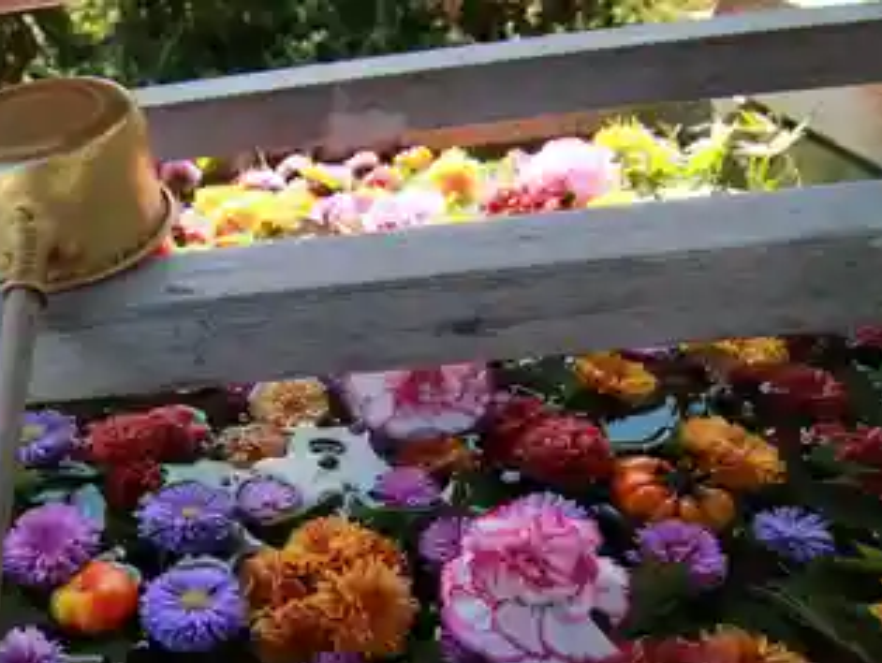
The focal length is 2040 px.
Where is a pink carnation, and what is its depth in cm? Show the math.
Pixel: (532, 591)
Opposite edges: (462, 543), (616, 647)
Size in pixels = √((616 - 462)² + (647 - 543)²) = 186 px
Real size ≈ 6.8 cm
Depth = focal length · real size / size in pixels = 2040 · 6.8 / 186 = 74.6 cm
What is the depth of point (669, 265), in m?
0.63
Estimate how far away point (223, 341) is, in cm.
65.2
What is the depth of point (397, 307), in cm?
64.4
